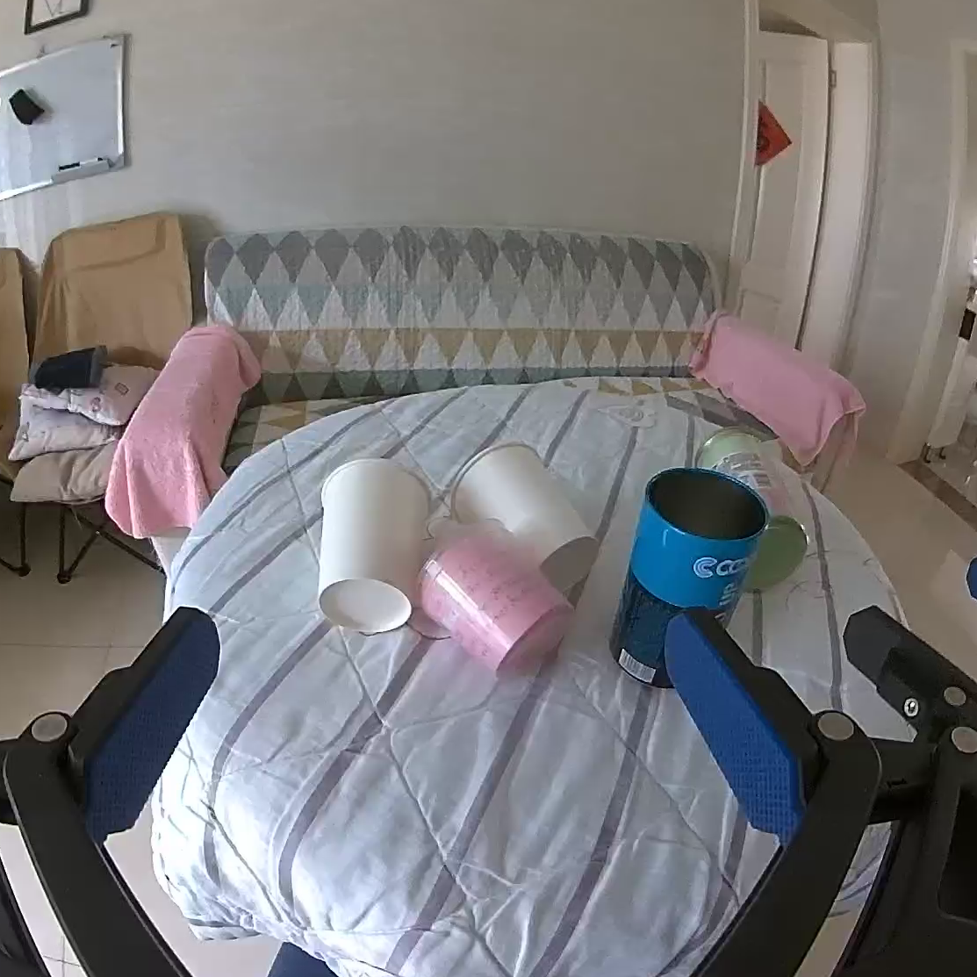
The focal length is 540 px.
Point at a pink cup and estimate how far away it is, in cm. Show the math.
Pixel: (482, 584)
Edge pixels: (438, 545), (547, 653)
Apparent size = √((547 - 438)² + (653 - 545)²) = 153 px
Physical size ≈ 8.2 cm
Distance = focal length · physical size / apparent size = 540 · 8.2 / 153 = 28.9 cm
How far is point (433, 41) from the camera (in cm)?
121.6
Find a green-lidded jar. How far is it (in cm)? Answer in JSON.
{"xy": [736, 453], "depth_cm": 37.0}
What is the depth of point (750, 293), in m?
2.441
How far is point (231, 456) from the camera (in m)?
1.107
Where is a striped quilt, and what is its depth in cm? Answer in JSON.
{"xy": [477, 842], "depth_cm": 18.8}
